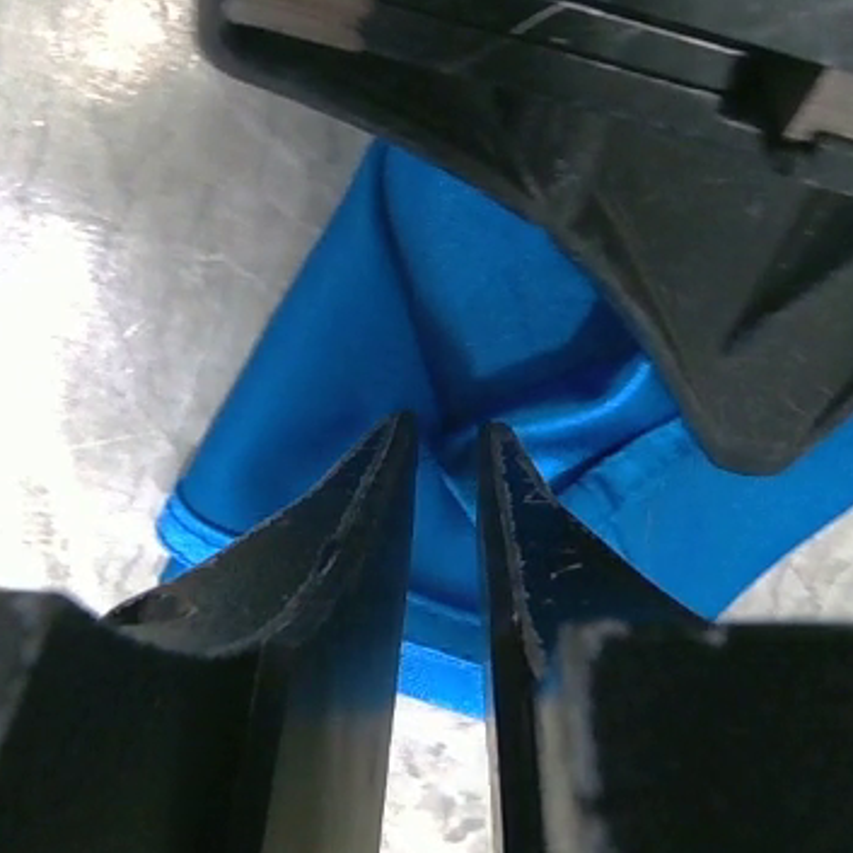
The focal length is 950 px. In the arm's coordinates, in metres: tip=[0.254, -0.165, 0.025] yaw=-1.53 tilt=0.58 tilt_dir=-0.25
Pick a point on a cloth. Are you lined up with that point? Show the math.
Cloth: at (433, 308)
Going straight down, the gripper lands at: (437, 415)
Offset right in the picture ≈ 0.000 m
Offset up in the picture ≈ 0.019 m
Picture right, in the arm's axes = (cos(yaw), sin(yaw)) = (cos(-1.53), sin(-1.53)) = (0.041, -0.999)
Picture up, in the arm's axes = (-sin(yaw), cos(yaw)) = (0.999, 0.041)
Move = offset right × picture right + offset up × picture up = 0.000 × (0.041, -0.999) + 0.019 × (0.999, 0.041) = (0.019, 0.001) m
Goal = tip + move = (0.254, -0.165) + (0.019, 0.001) = (0.273, -0.164) m
Length of the move = √(0.019² + 0.001²) = 0.019 m
Lined up (within 0.02 m)? 0.019 < 0.02, so yes
